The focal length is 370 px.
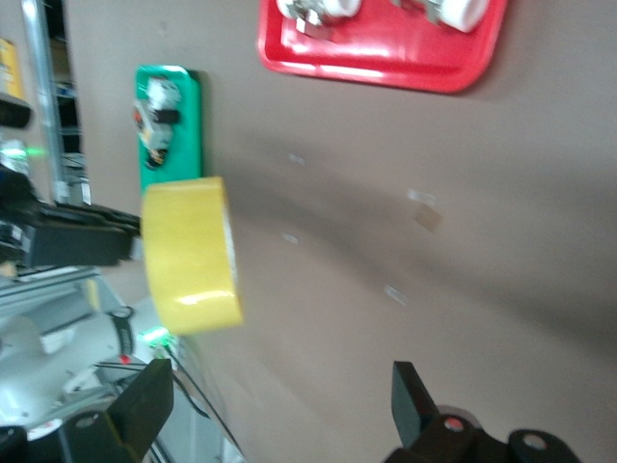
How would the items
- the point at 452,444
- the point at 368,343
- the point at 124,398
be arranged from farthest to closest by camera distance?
the point at 368,343, the point at 124,398, the point at 452,444

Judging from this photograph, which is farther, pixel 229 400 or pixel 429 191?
pixel 229 400

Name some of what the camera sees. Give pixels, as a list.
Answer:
- tape [188, 254]

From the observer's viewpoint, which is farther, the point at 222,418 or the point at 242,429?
the point at 222,418

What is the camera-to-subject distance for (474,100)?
363 mm

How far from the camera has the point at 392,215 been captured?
0.456 metres

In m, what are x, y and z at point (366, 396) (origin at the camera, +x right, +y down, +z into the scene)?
(0.082, 0.241, 0.546)

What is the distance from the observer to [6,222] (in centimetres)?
31.6

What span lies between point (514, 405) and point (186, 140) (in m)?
0.723

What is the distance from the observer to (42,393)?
761mm

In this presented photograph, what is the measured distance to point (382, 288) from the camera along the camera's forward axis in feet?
1.606

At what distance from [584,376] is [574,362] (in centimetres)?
1.4

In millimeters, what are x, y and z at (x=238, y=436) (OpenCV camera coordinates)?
(-173, 486, 885)

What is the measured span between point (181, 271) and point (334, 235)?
27.4 cm

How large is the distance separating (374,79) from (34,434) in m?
0.885

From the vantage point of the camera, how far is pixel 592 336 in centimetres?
32.9

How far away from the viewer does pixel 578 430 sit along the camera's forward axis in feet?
1.151

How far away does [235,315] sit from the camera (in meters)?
0.317
